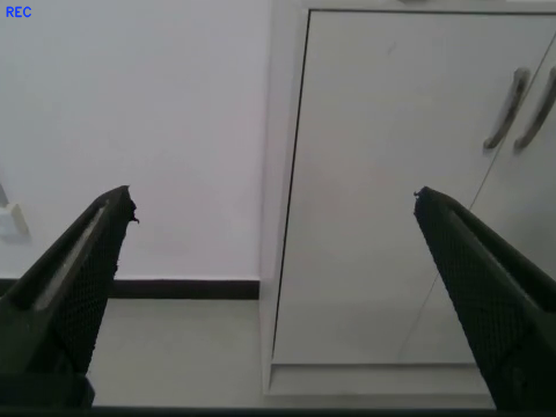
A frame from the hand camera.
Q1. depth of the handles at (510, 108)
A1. 35.0 cm

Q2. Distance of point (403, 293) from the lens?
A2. 51.1 cm

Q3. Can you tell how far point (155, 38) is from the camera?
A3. 49.4 cm

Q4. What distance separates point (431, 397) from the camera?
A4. 70.7 cm

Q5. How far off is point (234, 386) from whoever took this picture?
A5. 66.3 cm

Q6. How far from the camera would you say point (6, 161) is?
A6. 56.2 cm

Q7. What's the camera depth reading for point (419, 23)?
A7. 30.4 cm

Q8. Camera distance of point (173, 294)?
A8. 75.6 cm

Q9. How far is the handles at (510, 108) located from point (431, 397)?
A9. 56.9 cm

